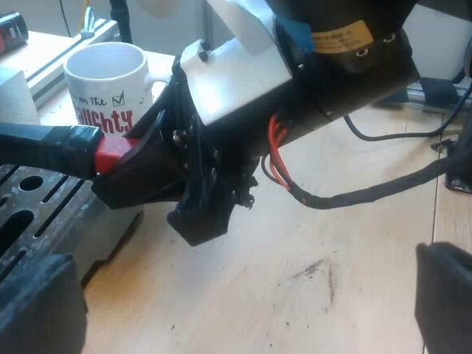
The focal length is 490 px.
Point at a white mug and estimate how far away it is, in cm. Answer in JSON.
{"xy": [110, 80], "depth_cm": 46.3}
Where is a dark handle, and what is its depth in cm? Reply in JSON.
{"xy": [63, 150], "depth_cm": 28.1}
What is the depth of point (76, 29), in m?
1.033
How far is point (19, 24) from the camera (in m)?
0.716
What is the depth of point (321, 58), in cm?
22.2
